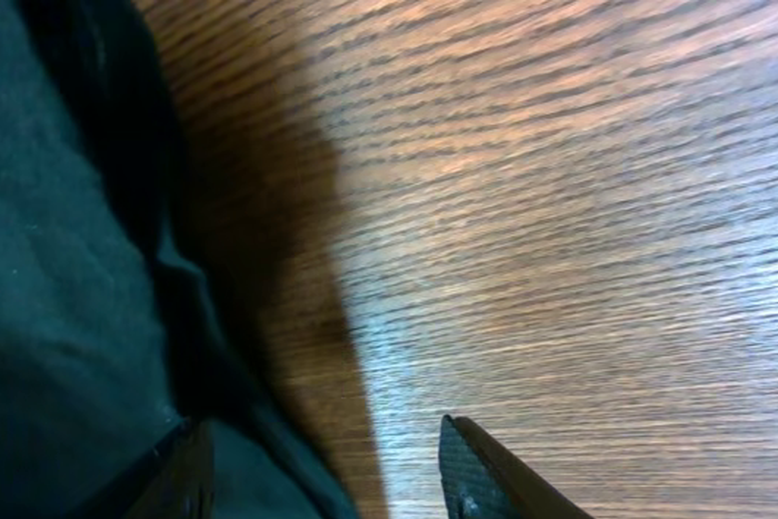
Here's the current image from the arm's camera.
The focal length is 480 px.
Question: After going 100 mm forward, am I still short of the dark fabric near x=5, y=293?
Answer: Nope.

Question: How do I reposition the tool tip sideways and up or down so it's aimed at the dark fabric near x=5, y=293? A rough figure will do.
Answer: 97 mm to the left, then 5 mm up.

